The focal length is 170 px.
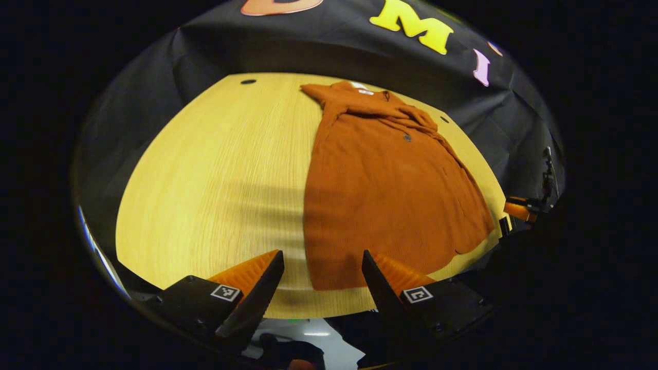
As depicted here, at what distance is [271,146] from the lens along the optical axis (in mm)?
239

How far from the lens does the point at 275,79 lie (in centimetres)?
42.5

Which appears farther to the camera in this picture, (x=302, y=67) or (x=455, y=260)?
(x=302, y=67)

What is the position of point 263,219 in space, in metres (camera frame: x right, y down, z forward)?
(-0.073, 0.041, 0.173)

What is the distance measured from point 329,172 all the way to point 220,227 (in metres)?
0.165

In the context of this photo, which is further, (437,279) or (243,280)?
(437,279)

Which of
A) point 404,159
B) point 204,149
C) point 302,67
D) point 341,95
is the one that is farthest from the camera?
point 302,67

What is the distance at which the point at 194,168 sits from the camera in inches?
7.30

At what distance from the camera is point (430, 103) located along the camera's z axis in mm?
602

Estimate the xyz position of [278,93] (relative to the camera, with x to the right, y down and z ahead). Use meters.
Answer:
(-0.130, -0.284, 0.357)

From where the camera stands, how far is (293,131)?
270 mm

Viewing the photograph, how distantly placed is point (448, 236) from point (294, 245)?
238 millimetres

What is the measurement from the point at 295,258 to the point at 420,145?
36.0 centimetres

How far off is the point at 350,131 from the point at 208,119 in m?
0.303

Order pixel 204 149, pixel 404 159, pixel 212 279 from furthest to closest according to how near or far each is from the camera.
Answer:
1. pixel 404 159
2. pixel 204 149
3. pixel 212 279

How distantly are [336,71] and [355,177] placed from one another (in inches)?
21.28

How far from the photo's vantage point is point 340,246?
0.569ft

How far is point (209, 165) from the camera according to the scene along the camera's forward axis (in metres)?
0.194

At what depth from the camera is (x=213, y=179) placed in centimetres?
18.5

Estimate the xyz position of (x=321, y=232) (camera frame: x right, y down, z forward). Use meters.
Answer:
(-0.008, 0.057, 0.180)

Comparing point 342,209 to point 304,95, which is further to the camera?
point 304,95

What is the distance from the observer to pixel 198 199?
16.4 cm

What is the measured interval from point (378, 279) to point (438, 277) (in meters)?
0.163
